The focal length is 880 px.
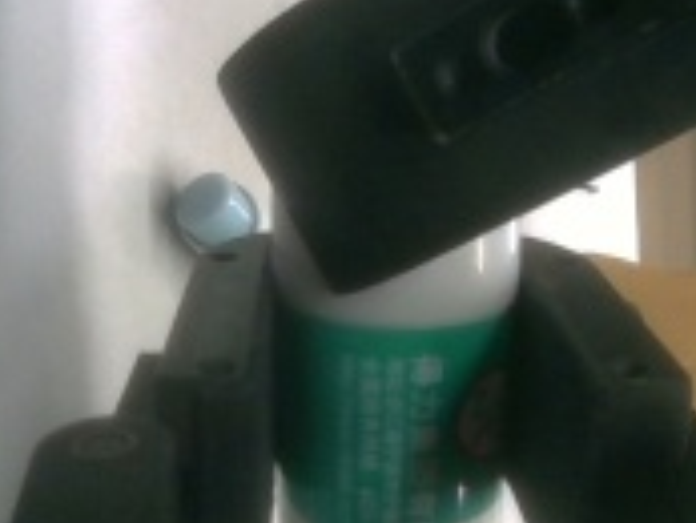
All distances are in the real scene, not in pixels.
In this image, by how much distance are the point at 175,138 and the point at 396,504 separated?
8.2 centimetres

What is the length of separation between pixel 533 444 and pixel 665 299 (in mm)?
236

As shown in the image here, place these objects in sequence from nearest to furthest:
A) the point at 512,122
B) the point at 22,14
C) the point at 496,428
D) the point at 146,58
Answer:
1. the point at 512,122
2. the point at 496,428
3. the point at 22,14
4. the point at 146,58

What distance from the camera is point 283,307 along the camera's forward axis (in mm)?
81

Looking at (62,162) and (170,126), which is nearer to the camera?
(62,162)

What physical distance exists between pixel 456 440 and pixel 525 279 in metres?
0.02

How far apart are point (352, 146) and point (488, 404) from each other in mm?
28

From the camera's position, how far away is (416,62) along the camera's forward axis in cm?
5.7

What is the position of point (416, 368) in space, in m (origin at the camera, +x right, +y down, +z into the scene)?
(0.006, 0.009, 0.073)

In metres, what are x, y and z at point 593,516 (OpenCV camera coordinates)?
(0.019, 0.020, 0.070)

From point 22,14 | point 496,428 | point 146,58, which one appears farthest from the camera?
point 146,58

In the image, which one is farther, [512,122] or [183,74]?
[183,74]

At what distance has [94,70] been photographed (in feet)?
0.40

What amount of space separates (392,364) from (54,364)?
0.06 metres

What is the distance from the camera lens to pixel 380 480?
75mm

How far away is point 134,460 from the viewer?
0.06 m

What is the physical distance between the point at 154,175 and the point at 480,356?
0.245ft

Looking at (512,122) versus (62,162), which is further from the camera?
(62,162)

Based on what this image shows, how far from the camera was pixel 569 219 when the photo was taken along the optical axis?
37.2 centimetres

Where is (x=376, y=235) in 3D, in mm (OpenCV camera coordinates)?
(2, -2, 61)

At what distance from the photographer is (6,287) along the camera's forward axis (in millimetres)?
108

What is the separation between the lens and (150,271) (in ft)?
0.43

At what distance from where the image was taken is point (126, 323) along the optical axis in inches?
5.01
